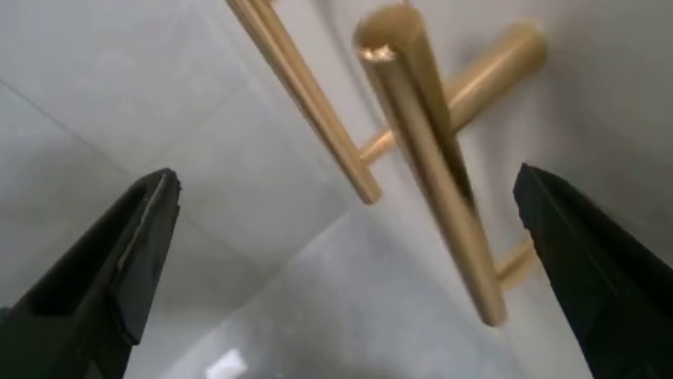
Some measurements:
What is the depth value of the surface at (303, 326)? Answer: Close to 0.843 meters.
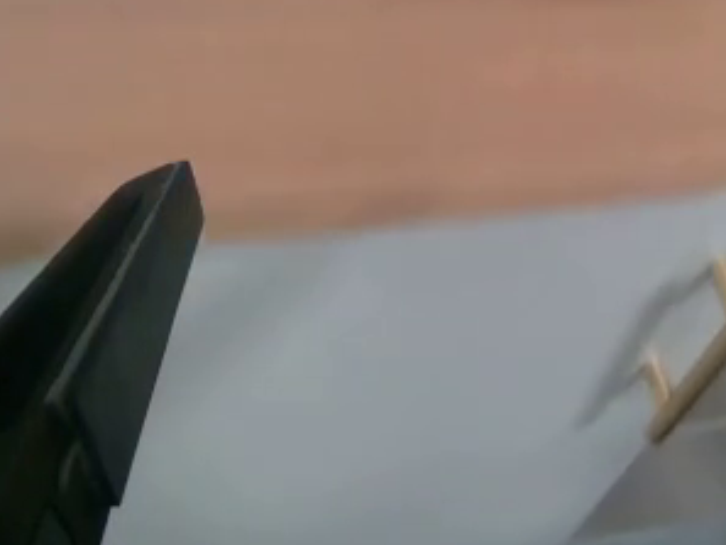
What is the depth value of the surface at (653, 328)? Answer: Close to 0.347 meters.
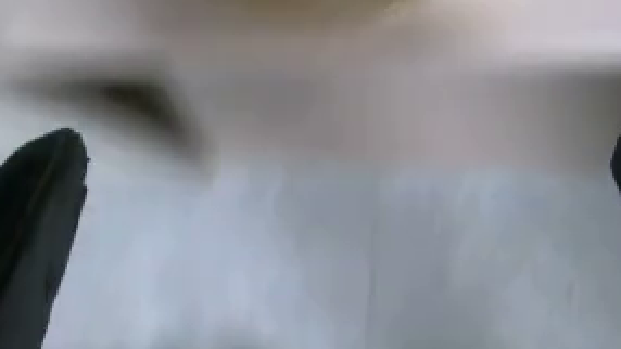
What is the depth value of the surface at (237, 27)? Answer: Close to 0.293 meters.
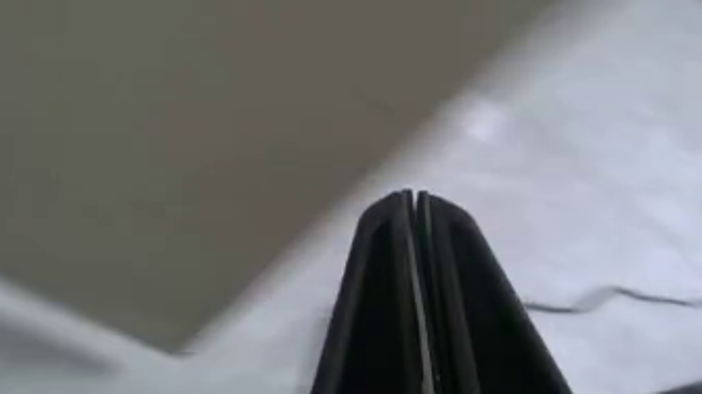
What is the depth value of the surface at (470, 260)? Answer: Close to 0.087 meters.
